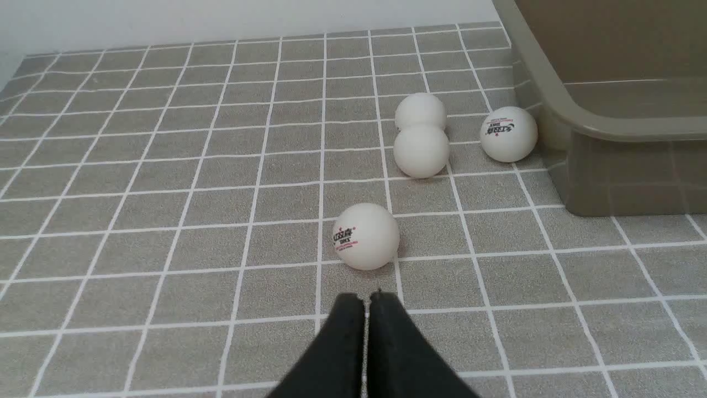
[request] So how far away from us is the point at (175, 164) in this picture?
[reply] Close to 37.7 centimetres.
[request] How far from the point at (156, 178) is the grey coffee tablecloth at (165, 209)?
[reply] ~3.8 centimetres
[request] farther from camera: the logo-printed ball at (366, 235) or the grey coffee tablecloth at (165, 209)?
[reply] My answer is the grey coffee tablecloth.
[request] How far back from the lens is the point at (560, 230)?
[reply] About 31.7 centimetres.
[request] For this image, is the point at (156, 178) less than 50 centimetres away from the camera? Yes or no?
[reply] yes
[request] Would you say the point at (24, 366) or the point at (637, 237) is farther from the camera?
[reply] Looks like the point at (637, 237).
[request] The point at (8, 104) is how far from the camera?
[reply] That's 44.8 centimetres.
